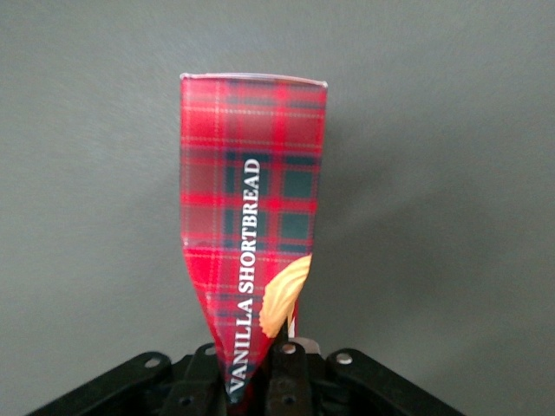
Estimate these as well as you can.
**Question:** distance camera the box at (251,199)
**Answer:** Approximately 101 mm.

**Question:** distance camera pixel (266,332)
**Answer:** Approximately 106 mm.

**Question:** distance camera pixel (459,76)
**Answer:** Approximately 202 mm.

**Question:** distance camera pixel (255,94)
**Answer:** Approximately 95 mm.

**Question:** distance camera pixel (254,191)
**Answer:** Approximately 100 mm.

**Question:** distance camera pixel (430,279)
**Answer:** Approximately 231 mm.

